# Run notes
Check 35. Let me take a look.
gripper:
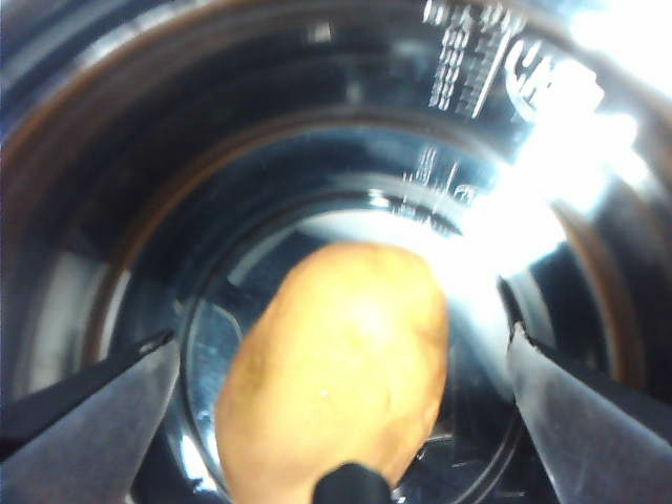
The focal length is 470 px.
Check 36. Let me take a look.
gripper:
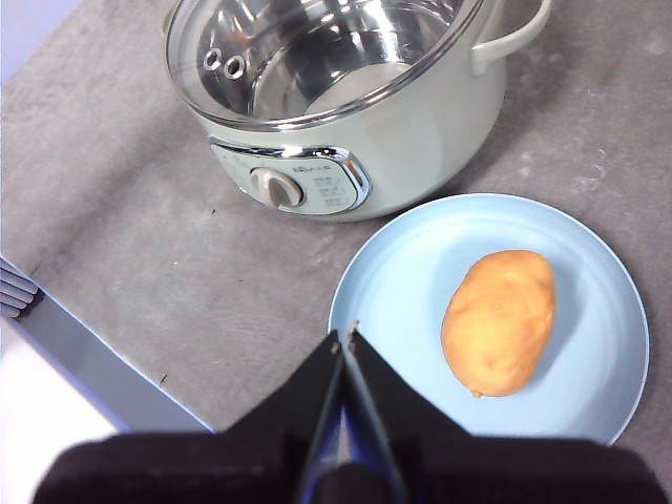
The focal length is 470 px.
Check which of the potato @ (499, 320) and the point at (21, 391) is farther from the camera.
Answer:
The point at (21, 391)
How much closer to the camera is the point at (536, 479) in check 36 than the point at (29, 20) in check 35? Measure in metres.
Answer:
0.048 meters
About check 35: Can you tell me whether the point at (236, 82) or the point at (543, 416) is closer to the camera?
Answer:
The point at (543, 416)
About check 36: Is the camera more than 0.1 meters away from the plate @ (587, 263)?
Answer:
Yes
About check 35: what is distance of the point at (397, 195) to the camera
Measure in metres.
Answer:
Approx. 0.198 meters
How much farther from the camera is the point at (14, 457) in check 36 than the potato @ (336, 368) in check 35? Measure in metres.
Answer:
0.289 meters
